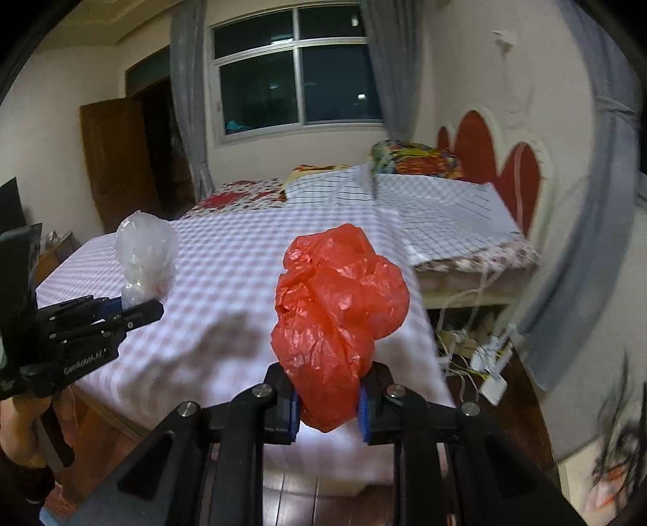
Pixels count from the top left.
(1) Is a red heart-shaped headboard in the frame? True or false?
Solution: true
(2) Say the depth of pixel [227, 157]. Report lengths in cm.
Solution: 209.1 cm
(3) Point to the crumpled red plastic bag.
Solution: [339, 315]
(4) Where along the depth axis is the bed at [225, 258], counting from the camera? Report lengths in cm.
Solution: 39.3 cm
